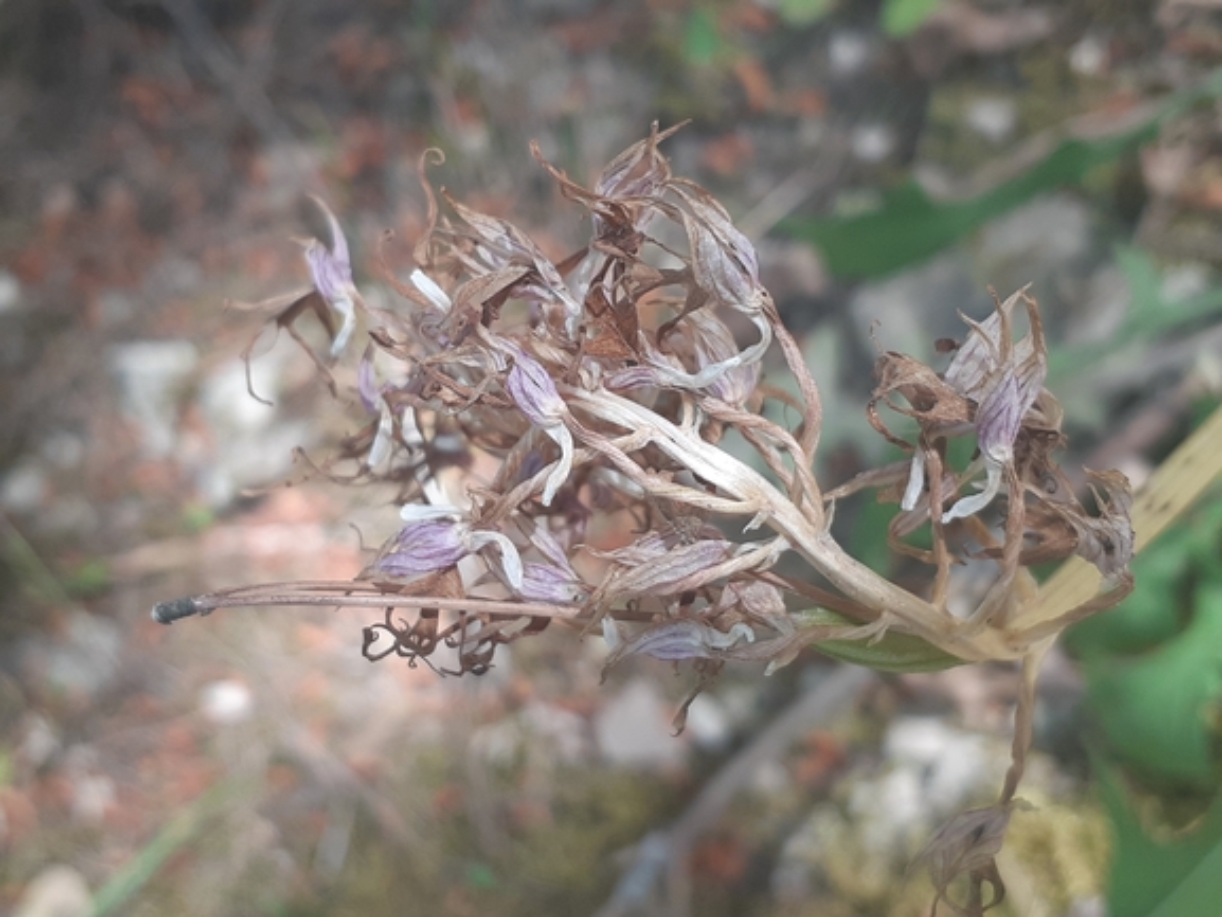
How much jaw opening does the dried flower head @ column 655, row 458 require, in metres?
0.036 m
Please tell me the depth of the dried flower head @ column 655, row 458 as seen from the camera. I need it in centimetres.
12.1 cm
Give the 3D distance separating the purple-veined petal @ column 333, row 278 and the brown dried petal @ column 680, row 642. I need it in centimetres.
4.5 cm
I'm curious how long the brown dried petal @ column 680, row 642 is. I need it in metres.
0.011 m
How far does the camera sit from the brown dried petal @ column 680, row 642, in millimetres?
117 mm
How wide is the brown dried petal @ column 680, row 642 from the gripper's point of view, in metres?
0.003 m
